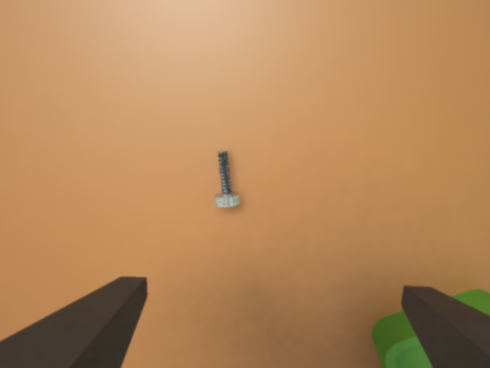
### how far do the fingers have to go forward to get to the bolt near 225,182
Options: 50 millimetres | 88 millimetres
88 millimetres

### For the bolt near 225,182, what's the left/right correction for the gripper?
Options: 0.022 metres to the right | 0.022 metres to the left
0.022 metres to the left

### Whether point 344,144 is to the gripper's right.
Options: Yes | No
Yes

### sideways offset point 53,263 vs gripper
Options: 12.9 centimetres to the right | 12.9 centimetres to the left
12.9 centimetres to the left

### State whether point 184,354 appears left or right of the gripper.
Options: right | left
left

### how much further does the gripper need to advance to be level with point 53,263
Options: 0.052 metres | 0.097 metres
0.097 metres

